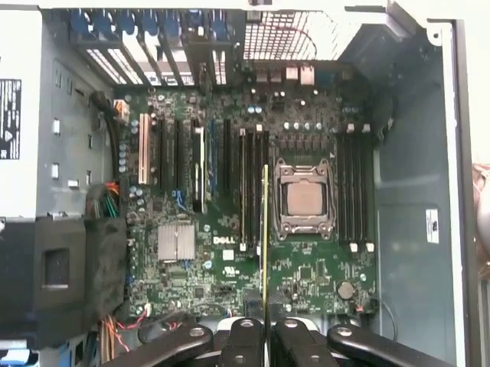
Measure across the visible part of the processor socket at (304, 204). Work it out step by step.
Physical span ≈ 8.3 cm
Endpoints: (304, 166), (304, 232)
Span in the image = 232 - 166 = 66 px
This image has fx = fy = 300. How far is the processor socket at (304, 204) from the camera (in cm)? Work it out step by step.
Distance = focal length × physical span / span in the image = 300 × 8.3 / 66 = 37.7 cm
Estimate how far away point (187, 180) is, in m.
0.377
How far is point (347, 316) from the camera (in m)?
0.385
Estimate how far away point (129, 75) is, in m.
0.350
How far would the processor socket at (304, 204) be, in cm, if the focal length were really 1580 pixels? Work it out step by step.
Distance = focal length × physical span / span in the image = 1580 × 8.3 / 66 = 198.7 cm
